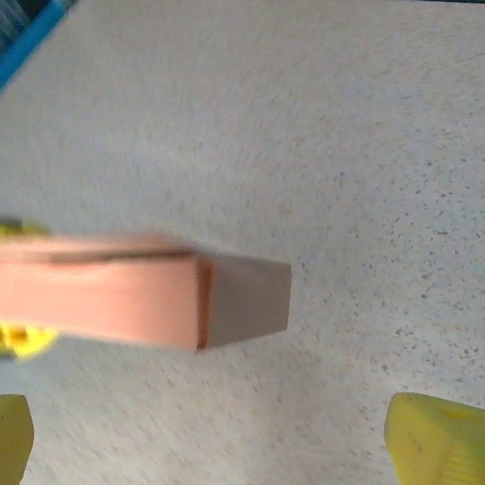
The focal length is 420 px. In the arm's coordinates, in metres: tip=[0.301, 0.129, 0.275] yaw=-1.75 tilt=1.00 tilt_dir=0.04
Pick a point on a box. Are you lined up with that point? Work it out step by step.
Box: pixel (135, 293)
Going straight down, the gripper lands at: (322, 467)
Gap right in the picture: about -0.056 m
Gap up in the picture: about 0.065 m
Picture right, in the arm's axes = (cos(yaw), sin(yaw)) = (cos(-1.75), sin(-1.75)) = (-0.178, -0.984)
Picture up, in the arm's axes = (-sin(yaw), cos(yaw)) = (0.984, -0.178)
Move = gap right * picture right + gap up * picture up = -0.056 * (-0.178, -0.984) + 0.065 * (0.984, -0.178) = (0.074, 0.044) m
New position = tip + move = (0.301, 0.129) + (0.074, 0.044) = (0.375, 0.173) m
Distance to move = sqrt(0.074^2 + 0.044^2) = 0.086 m
Lined up (within 0.02 m)? 0.086 >= 0.02, so no
